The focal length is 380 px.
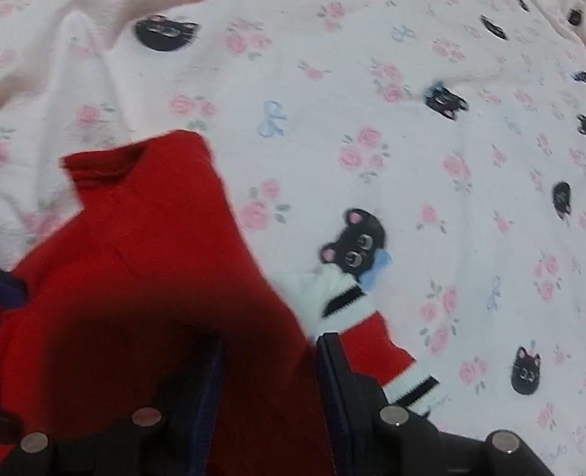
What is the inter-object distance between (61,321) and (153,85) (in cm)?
10.4

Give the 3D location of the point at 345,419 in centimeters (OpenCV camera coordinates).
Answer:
(1.2, 4.1, 7.8)

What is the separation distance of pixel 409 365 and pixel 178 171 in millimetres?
110

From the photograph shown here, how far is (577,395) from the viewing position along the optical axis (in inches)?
7.64

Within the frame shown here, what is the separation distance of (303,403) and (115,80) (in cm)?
14.7

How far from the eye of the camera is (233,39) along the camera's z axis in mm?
171

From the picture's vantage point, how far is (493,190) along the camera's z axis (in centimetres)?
20.0

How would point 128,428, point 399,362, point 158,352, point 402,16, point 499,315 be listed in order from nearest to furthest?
point 128,428 → point 158,352 → point 399,362 → point 499,315 → point 402,16

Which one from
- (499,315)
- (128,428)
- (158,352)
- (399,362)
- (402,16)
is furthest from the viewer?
(402,16)

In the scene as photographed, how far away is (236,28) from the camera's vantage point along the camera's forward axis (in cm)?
17.4

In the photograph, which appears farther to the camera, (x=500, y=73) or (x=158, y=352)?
(x=500, y=73)

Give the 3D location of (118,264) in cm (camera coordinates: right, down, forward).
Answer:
(-5.5, 0.8, 11.1)

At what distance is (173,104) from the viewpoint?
0.150 metres

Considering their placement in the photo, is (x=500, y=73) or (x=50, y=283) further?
(x=500, y=73)

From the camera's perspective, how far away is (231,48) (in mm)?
170

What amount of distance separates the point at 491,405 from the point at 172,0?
270 mm

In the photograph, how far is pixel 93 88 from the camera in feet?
0.432

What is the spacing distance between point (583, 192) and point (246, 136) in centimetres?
27.4

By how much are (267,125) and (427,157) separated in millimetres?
86

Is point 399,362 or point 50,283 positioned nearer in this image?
point 50,283

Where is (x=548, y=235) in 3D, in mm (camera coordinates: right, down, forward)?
(170, -3, 211)

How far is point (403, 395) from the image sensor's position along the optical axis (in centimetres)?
13.2

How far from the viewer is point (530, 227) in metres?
0.205
